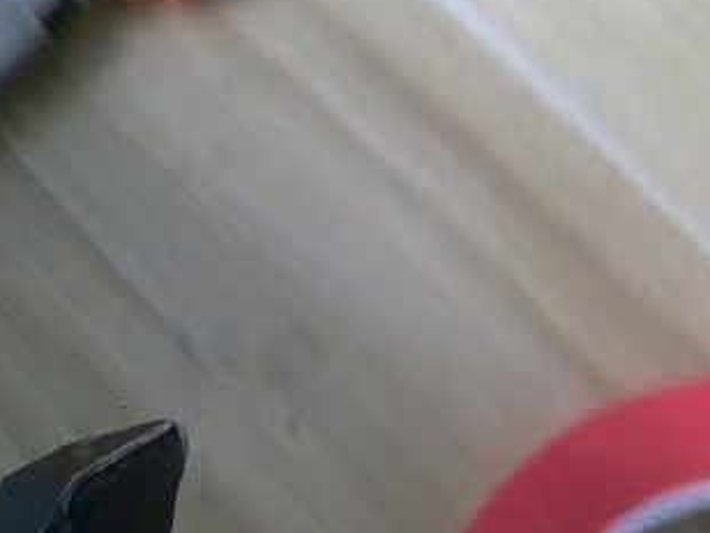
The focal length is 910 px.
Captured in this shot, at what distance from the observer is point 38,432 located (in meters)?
0.170

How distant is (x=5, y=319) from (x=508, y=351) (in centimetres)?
9.4

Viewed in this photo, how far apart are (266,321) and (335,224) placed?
22 mm

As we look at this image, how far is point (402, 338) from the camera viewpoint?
16.4 centimetres

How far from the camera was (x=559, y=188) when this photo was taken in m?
0.166

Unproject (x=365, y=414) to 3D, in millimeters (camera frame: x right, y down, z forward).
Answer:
(2, 26, 161)

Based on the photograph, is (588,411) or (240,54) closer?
(588,411)

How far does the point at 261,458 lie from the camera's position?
0.532 ft

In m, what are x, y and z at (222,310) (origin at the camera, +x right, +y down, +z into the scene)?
(-0.024, 0.008, 0.170)

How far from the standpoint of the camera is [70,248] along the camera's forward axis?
17.7 centimetres

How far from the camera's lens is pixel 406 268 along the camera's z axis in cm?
16.7

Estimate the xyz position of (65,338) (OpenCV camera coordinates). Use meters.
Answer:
(-0.054, 0.014, 0.173)

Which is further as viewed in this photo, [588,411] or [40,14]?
[40,14]

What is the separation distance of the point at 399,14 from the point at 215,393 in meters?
0.079

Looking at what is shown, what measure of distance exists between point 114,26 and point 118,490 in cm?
12.4

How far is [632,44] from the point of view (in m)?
0.172

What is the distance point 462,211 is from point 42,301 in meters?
0.080

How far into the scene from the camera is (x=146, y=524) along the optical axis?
0.292ft

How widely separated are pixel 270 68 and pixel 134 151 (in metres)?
0.030

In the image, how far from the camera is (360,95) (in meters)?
0.176
